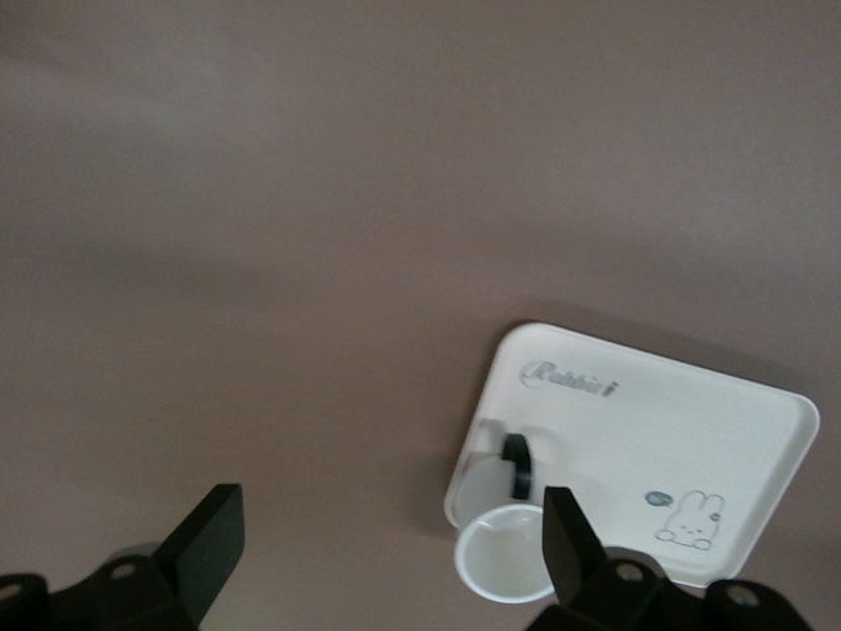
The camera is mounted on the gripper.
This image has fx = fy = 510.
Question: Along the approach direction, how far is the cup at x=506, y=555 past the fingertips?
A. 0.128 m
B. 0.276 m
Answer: B.

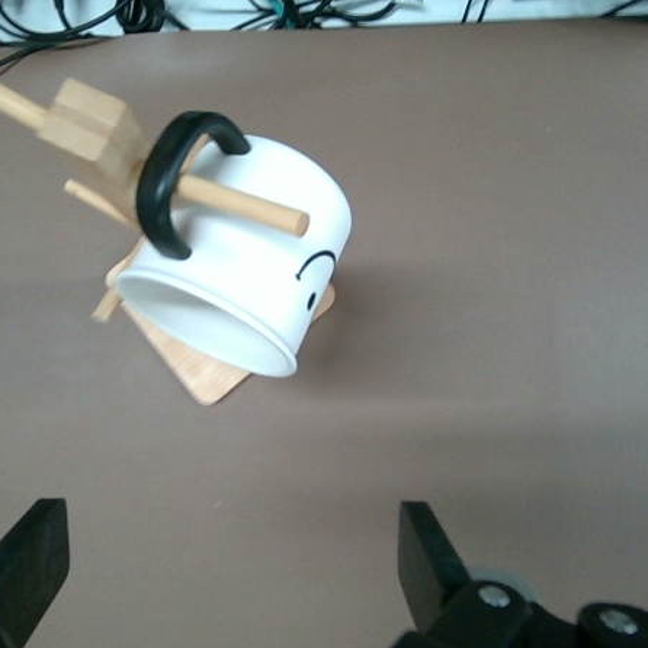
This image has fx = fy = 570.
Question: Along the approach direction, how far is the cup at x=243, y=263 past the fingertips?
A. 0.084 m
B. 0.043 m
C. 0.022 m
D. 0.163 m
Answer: A.

